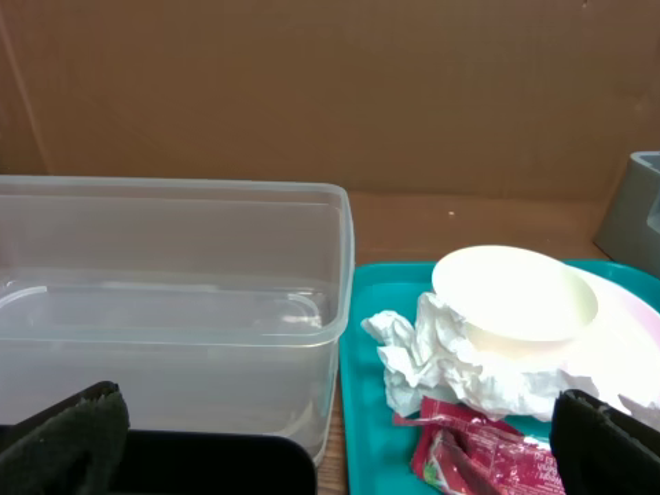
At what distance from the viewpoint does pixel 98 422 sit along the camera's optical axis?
86 mm

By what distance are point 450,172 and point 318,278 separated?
306mm

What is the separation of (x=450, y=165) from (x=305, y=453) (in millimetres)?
464

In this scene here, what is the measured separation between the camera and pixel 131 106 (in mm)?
585

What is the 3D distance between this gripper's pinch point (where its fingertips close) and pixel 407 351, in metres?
0.197

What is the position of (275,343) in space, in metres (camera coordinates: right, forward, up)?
(-0.026, 0.215, -0.046)

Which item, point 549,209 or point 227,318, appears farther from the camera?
point 549,209

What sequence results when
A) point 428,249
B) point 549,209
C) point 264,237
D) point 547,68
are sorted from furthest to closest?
point 549,209, point 547,68, point 428,249, point 264,237

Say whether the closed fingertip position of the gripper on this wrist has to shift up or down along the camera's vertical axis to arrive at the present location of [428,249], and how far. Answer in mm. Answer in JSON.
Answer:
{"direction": "up", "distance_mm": 32}

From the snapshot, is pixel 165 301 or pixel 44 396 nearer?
pixel 44 396

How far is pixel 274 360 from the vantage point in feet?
0.740

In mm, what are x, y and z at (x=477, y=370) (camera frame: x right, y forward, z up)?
(82, 244, -68)

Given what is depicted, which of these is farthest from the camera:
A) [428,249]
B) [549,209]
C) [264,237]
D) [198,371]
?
[549,209]

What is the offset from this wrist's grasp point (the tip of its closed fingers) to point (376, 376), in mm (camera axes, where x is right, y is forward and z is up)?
(32, 223, -58)

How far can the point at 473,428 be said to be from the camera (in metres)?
0.245

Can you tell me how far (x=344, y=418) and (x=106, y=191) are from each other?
24.7 cm

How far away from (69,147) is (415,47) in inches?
18.98

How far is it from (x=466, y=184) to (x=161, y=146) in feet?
1.373

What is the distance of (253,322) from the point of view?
37.0 cm

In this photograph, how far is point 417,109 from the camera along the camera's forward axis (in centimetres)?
56.1

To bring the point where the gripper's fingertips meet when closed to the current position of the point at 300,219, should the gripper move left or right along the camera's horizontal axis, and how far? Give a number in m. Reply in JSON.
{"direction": "left", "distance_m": 0.024}

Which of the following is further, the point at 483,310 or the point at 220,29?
the point at 220,29

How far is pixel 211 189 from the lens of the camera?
0.339 metres

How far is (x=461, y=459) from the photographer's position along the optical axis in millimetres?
239

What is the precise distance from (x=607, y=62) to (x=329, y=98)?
0.334 metres

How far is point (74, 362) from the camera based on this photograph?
266mm

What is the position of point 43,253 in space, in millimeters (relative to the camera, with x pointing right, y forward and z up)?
(-245, 385, -5)
